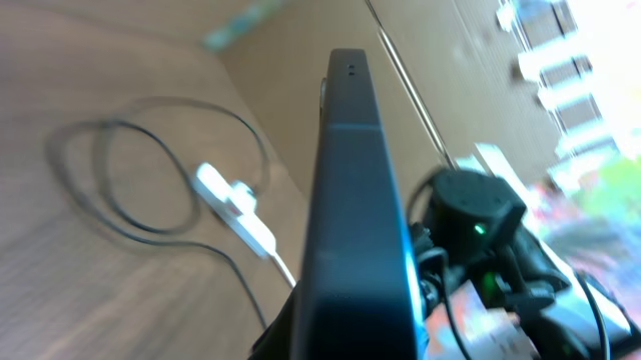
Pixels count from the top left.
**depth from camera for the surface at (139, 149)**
48.5 centimetres

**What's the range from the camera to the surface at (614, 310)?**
38.9 centimetres

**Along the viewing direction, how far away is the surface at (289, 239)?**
79.4 centimetres

